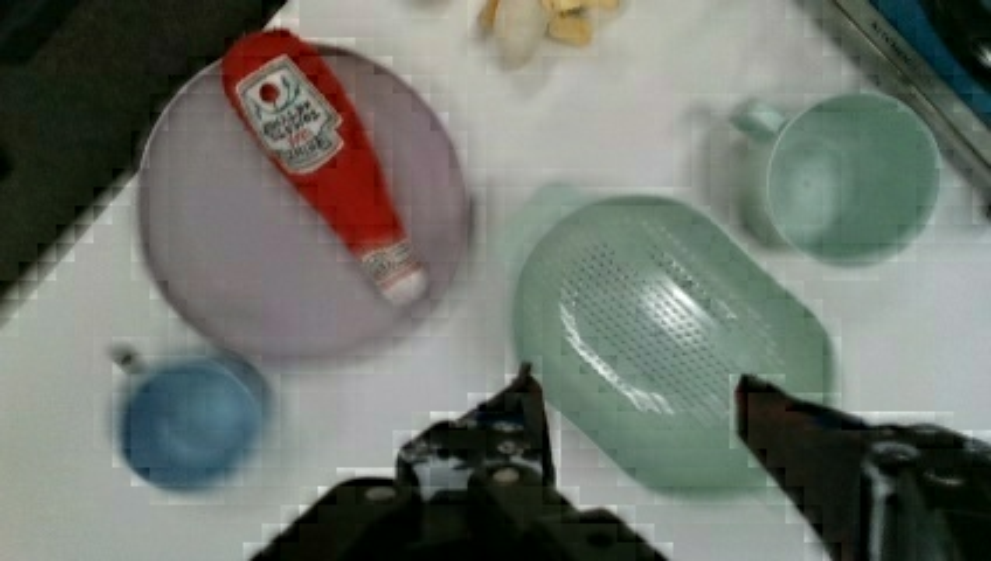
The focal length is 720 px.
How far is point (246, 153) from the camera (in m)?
0.57
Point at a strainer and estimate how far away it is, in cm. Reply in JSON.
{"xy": [667, 326], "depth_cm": 56.2}
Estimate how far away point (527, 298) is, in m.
0.56
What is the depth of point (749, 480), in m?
0.54
